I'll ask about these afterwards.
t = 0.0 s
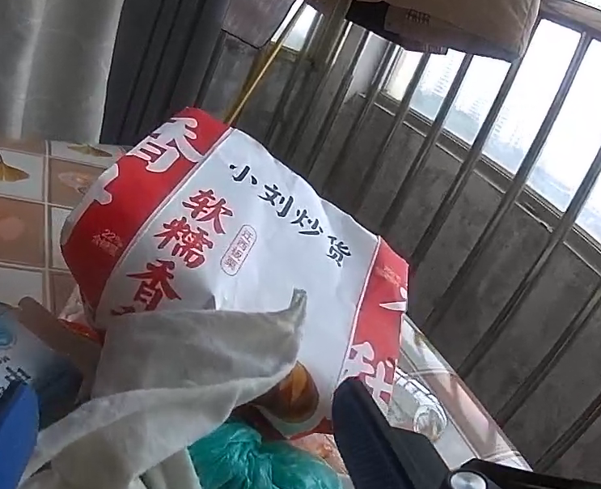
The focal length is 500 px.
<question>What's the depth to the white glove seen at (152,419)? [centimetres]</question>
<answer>around 15.5 cm</answer>
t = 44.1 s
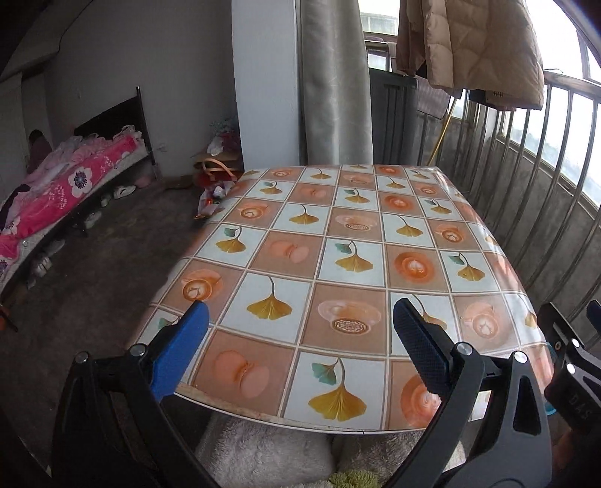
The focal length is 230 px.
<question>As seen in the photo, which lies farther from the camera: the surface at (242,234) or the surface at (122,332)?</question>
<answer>the surface at (122,332)</answer>
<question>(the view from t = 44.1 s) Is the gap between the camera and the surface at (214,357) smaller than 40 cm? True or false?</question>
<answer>true</answer>
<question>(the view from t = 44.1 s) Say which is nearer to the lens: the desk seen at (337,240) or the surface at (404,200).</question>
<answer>the desk seen at (337,240)</answer>
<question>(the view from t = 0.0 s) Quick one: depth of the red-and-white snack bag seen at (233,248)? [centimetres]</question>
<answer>around 22.9 cm</answer>
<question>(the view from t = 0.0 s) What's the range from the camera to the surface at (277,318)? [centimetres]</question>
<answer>around 20.1 cm</answer>
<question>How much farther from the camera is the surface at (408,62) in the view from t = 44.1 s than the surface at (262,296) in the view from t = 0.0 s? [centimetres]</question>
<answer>48.9 cm</answer>
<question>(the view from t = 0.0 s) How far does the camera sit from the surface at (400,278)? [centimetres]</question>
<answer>around 29.0 cm</answer>
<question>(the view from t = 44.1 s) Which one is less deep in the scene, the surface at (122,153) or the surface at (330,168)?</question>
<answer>the surface at (330,168)</answer>
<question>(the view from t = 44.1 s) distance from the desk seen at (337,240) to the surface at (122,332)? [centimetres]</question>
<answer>around 99.8 cm</answer>
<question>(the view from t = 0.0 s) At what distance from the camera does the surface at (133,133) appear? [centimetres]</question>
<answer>around 97.9 cm</answer>
